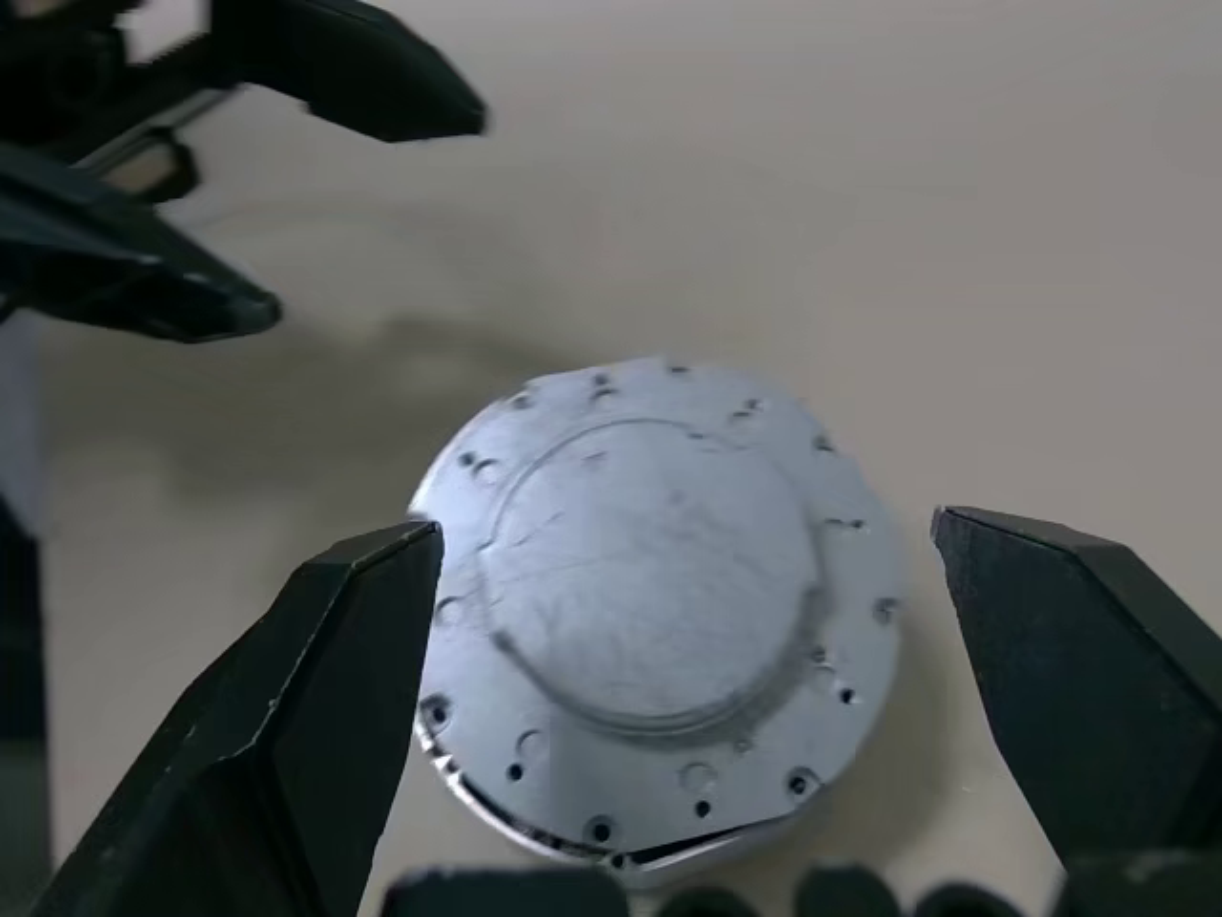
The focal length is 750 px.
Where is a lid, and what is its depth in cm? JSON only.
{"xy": [659, 575], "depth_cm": 13.0}
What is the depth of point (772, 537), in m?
0.132
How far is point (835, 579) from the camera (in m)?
0.132
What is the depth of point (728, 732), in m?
0.121
